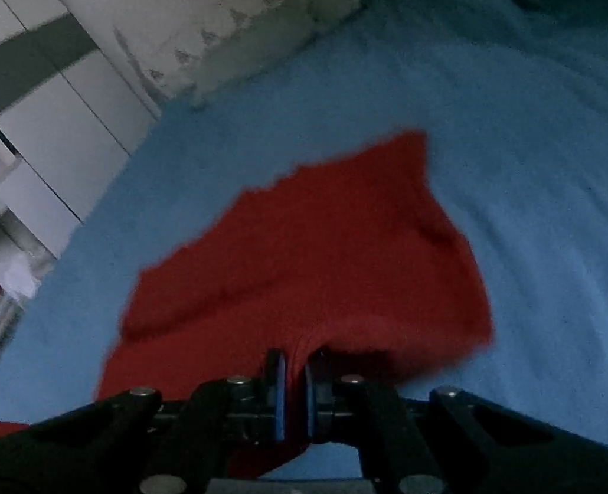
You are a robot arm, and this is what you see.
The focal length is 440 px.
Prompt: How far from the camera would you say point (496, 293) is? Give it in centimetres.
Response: 31.6 centimetres

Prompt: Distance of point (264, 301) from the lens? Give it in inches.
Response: 18.2 inches

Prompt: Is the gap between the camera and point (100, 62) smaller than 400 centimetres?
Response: yes

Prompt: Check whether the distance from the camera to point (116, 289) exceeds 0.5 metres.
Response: yes

